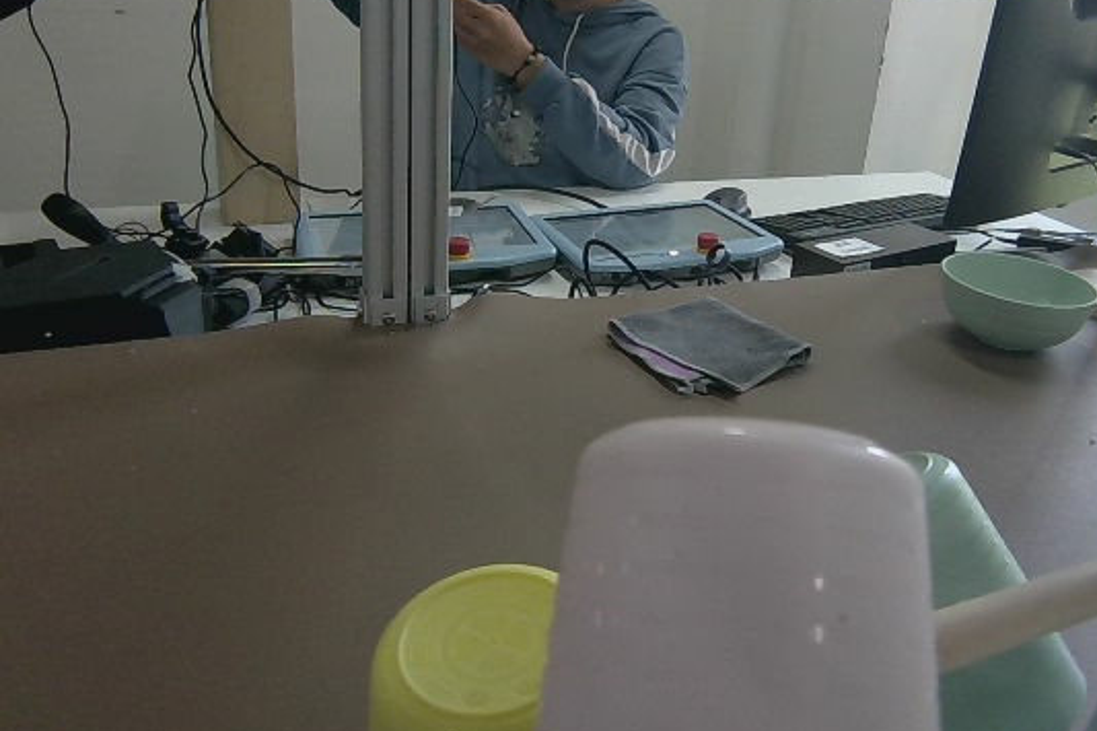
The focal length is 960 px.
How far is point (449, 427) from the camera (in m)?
0.62
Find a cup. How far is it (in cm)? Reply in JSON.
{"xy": [744, 614], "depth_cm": 12.3}
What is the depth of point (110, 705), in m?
0.40
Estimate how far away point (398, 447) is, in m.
0.60
